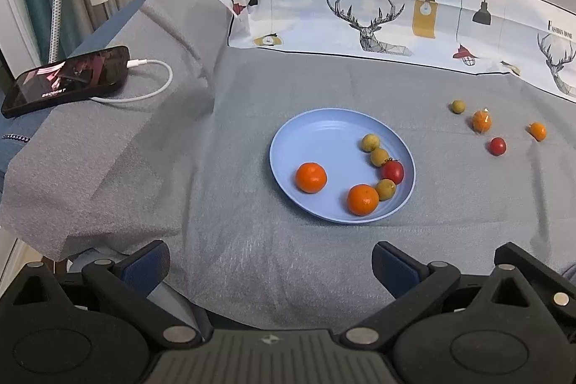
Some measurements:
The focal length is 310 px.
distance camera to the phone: 11.0 inches
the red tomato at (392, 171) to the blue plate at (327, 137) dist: 4.3 inches
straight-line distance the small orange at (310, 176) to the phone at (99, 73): 10.6 inches
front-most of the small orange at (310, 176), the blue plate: The small orange
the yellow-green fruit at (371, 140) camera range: 16.7 inches
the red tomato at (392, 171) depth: 15.2 inches
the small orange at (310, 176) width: 1.5 inches
